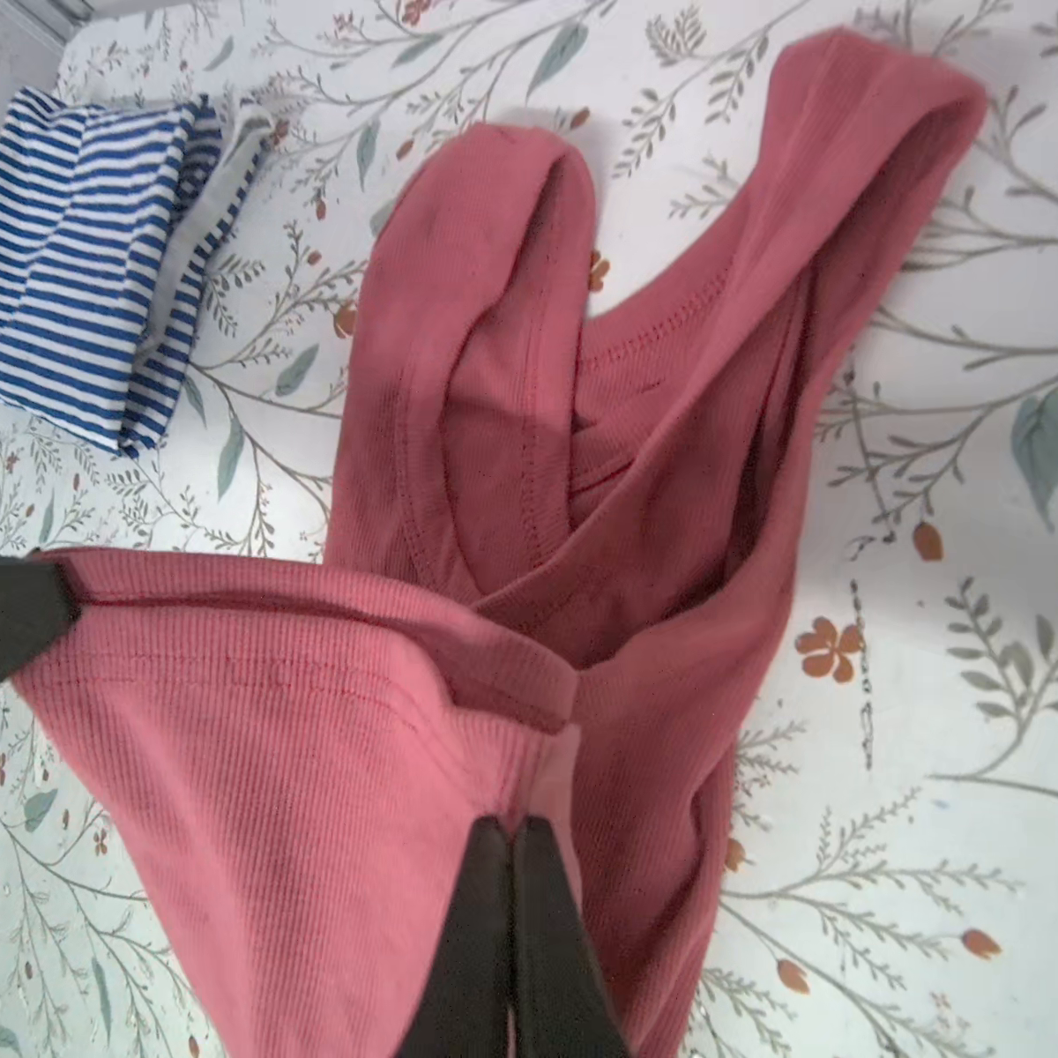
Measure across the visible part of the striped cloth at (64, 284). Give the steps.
Real size ~ 16.8 cm
Edge pixels: (21, 407), (125, 111)
Apparent size = sqrt((125 - 21)**2 + (407 - 111)**2) = 314 px
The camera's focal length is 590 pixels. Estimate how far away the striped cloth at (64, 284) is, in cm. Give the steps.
Distance = focal length * real size / apparent size = 590 * 16.8 / 314 = 31.6 cm
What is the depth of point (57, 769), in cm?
32.1
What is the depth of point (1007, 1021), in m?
0.138
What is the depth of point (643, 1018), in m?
0.159
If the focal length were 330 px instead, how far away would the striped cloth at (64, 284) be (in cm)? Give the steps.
Distance = focal length * real size / apparent size = 330 * 16.8 / 314 = 17.7 cm
